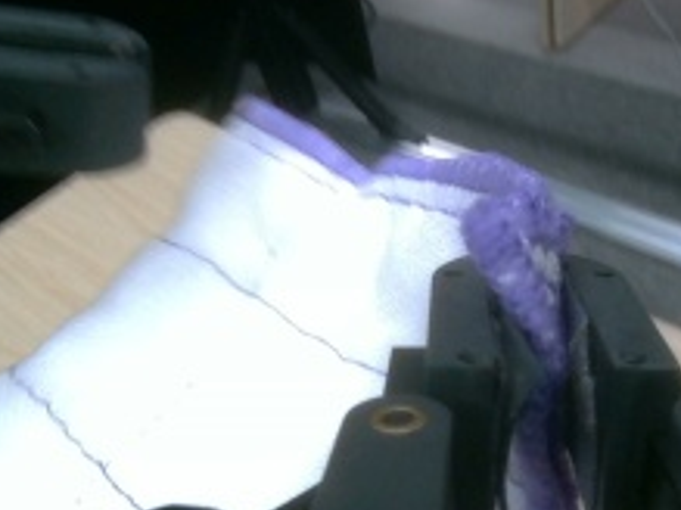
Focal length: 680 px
Relative to the camera, the surface at (160, 150) sits at a depth of 0.59 metres.
The real-world distance between the surface at (160, 150) and the surface at (495, 138) is approximately 1.02 metres.
In the real scene, the surface at (667, 281) and the surface at (651, 104) are separated by 0.51 metres, point to point.
For the surface at (667, 281) versus the surface at (626, 471), closer to the camera is the surface at (626, 471).
The range from the camera to the surface at (495, 138) is 1.47 metres.
Measured in 3D, the distance from the surface at (194, 54) to the surface at (551, 38) is 0.84 metres.
The z-distance from the camera to the surface at (551, 38) is 1.61 metres.
